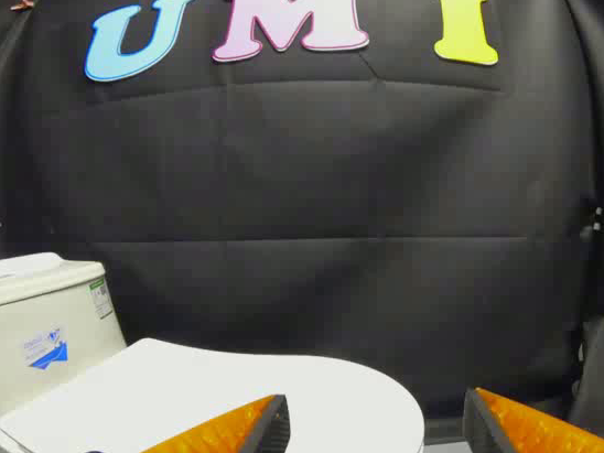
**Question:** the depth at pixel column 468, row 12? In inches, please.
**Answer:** 27.4 inches

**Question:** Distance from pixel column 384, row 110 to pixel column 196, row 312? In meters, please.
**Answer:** 0.635 meters

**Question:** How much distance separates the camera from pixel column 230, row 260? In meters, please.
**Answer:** 0.741 meters

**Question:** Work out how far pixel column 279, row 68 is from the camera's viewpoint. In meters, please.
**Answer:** 0.735 meters

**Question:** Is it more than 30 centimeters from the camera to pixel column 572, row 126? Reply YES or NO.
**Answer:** YES

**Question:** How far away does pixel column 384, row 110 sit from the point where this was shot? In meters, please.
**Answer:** 0.722 meters

